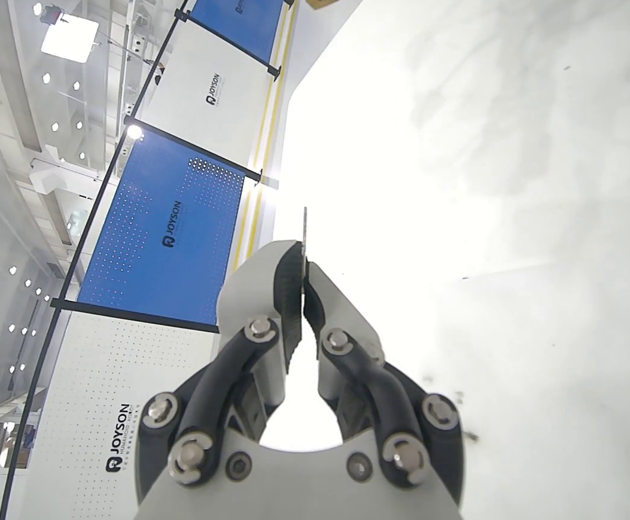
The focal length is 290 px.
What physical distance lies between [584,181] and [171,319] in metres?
2.15

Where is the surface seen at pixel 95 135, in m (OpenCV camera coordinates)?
(-3.289, -1.870, 4.079)

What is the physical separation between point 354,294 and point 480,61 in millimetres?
259

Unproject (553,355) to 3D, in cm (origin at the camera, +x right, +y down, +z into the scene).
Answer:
(13.9, 5.6, 16.2)

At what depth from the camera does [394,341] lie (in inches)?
10.10

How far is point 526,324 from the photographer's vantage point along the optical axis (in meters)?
0.18

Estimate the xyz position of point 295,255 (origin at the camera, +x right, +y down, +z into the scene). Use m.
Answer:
(-0.008, -0.002, 0.118)

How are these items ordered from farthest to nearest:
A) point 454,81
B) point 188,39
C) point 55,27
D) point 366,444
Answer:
1. point 55,27
2. point 188,39
3. point 454,81
4. point 366,444

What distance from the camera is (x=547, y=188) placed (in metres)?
0.19

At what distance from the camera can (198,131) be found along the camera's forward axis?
7.866 feet

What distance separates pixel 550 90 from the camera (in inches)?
8.13

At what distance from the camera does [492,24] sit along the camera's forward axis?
26.4 cm

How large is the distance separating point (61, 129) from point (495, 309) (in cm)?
568.2

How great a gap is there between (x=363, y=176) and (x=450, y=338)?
230 millimetres

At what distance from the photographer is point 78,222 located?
4189 millimetres

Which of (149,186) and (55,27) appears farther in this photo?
(55,27)

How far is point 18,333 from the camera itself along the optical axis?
3.62m

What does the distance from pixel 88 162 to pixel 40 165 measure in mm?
618

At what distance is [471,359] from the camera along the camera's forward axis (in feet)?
0.65

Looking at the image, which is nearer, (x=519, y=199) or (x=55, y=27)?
(x=519, y=199)

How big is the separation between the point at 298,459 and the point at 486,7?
40.9 cm

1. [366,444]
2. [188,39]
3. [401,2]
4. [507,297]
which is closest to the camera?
[366,444]

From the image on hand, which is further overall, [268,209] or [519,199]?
[268,209]
